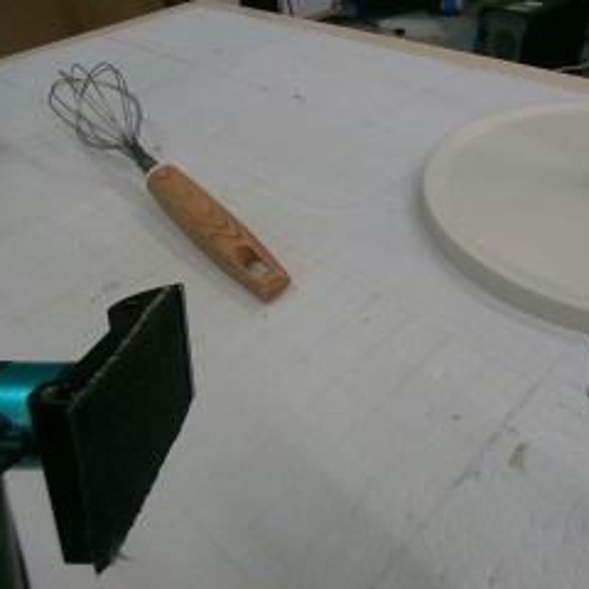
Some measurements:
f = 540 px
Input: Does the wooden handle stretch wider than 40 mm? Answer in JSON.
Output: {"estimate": false}
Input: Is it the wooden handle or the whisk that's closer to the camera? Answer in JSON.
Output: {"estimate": "wooden handle"}
